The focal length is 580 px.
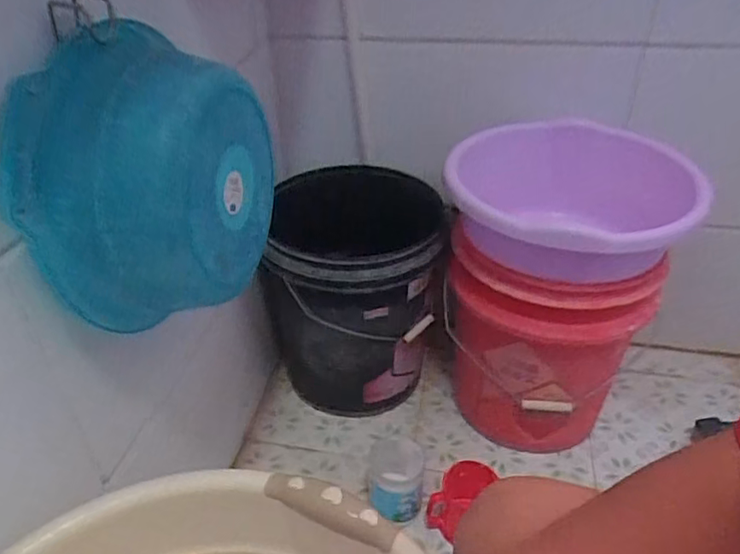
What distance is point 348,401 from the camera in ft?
3.59

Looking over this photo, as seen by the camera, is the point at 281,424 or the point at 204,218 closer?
the point at 204,218

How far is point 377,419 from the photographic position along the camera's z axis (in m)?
1.11

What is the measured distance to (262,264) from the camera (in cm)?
93.8

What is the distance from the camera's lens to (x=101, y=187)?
456 millimetres

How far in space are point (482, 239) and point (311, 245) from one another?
0.51m

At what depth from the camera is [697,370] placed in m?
1.19

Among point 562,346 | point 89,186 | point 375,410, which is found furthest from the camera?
point 375,410

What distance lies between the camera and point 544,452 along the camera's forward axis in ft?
3.40

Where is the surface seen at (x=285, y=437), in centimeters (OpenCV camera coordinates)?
(-15.5, 29.4, 106.1)

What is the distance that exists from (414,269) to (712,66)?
0.52m

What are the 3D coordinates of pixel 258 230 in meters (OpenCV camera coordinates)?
(-0.120, -0.050, 0.623)

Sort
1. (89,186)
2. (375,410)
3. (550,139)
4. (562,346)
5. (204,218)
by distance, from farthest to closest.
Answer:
(375,410) → (550,139) → (562,346) → (204,218) → (89,186)

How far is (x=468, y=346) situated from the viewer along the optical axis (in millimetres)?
926

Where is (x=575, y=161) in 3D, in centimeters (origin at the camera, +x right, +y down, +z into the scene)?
(37.2, -21.0, 106.9)

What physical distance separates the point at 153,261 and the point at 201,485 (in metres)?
0.19

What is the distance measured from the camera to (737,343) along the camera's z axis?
114.8 cm

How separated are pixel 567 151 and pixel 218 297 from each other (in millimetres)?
738

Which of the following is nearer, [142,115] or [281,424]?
[142,115]

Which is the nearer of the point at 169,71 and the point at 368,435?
the point at 169,71

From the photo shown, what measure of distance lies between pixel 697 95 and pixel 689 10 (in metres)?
0.15

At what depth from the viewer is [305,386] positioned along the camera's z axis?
42.75 inches

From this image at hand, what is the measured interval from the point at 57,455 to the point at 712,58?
0.98m
